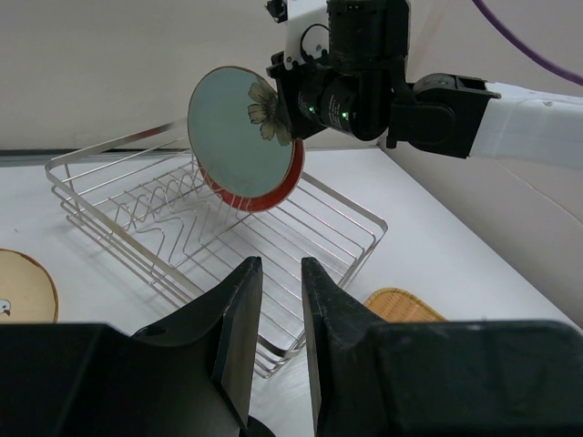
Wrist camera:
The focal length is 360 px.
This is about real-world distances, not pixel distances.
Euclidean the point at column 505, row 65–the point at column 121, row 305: 88.6 cm.
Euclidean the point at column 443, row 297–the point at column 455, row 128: 42.4 cm.
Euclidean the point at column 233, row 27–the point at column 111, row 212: 40.1 cm.
